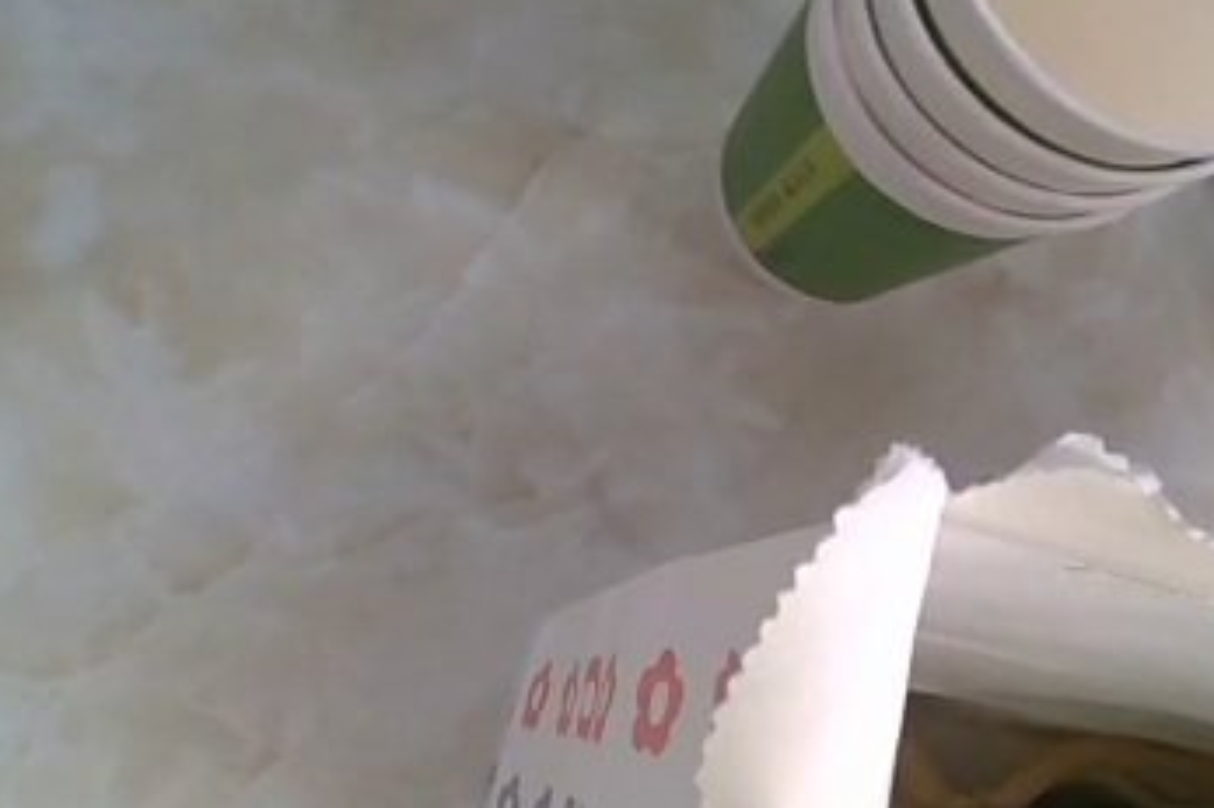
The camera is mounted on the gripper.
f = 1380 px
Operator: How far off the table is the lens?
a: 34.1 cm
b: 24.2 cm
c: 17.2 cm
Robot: a
